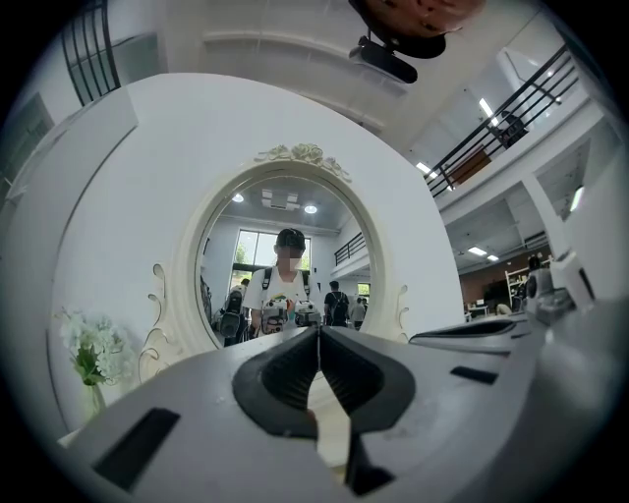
The camera is separated from pixel (371, 128) by 3.370 m.
Of pixel (211, 217) and pixel (413, 256), nearest the camera position is pixel (211, 217).
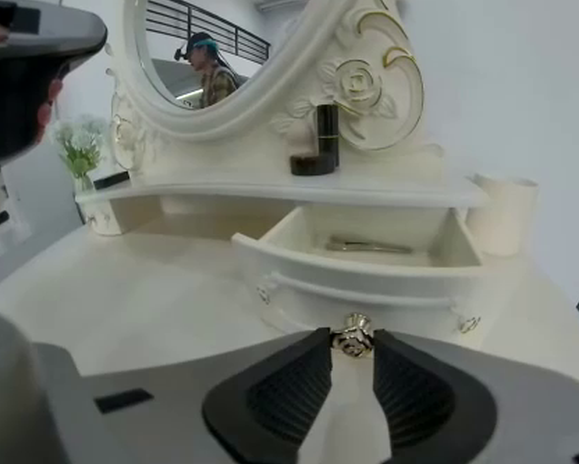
The camera is separated from pixel (181, 190) by 0.257 m.
Of the cream cup @ (503, 216) and pixel (198, 159), nearest the camera position is the cream cup @ (503, 216).
